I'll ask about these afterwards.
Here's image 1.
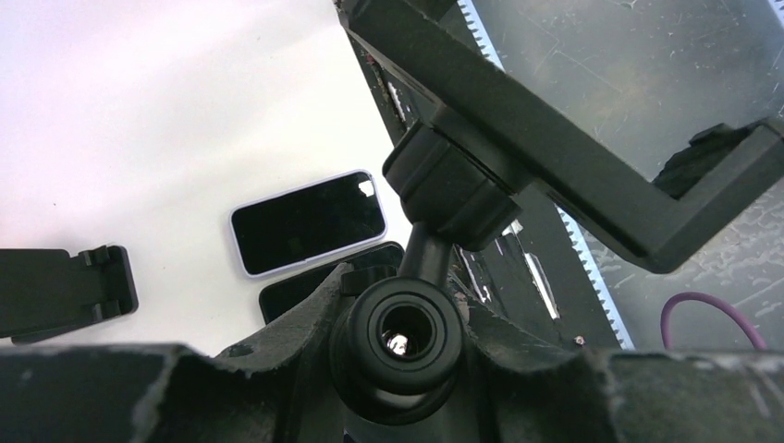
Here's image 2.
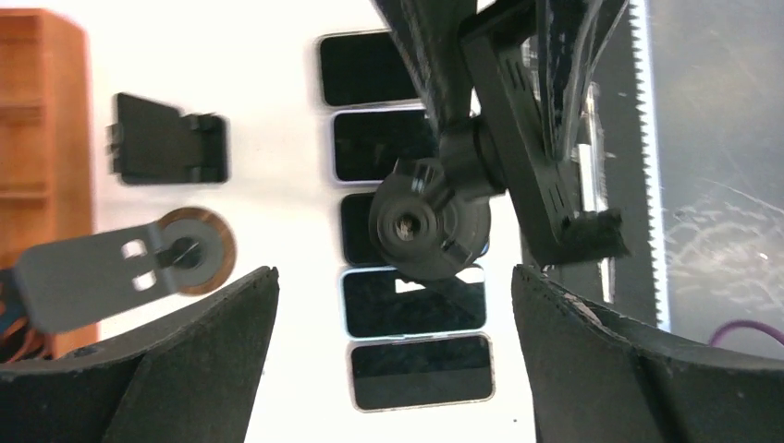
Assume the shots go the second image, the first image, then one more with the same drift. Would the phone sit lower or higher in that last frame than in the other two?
Higher

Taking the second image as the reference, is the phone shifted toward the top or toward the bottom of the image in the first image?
Toward the top

